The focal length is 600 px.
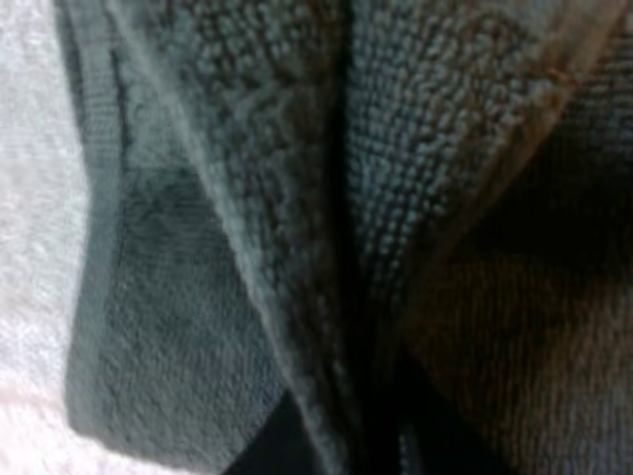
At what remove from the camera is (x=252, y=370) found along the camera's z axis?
0.466 feet

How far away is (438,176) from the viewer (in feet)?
0.346

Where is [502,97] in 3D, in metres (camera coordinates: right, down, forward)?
(0.030, -0.025, 0.102)

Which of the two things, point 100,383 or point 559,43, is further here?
point 100,383

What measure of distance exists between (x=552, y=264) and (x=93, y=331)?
0.365ft

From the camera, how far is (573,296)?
120 millimetres

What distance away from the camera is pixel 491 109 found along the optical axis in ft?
0.336

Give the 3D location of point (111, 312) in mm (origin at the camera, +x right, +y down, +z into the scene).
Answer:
(-53, 16, 152)

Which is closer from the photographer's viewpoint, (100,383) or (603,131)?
(603,131)

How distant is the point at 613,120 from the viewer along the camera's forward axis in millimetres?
108

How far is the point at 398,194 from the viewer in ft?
0.356

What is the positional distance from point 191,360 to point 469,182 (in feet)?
0.266

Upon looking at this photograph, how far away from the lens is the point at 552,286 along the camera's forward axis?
0.399ft

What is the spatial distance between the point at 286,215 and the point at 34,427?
0.145 metres

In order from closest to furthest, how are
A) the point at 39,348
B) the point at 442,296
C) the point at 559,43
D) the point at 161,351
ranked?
the point at 559,43 < the point at 442,296 < the point at 161,351 < the point at 39,348

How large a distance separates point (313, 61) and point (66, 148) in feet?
0.250

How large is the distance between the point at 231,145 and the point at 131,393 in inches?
3.02

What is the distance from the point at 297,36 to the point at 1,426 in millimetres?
170

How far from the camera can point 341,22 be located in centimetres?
10.8

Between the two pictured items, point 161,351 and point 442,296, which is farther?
point 161,351

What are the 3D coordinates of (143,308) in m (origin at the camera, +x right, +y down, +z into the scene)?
(-0.045, 0.015, 0.150)

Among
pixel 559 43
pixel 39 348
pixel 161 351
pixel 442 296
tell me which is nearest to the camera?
pixel 559 43

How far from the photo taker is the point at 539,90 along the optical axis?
0.102 m
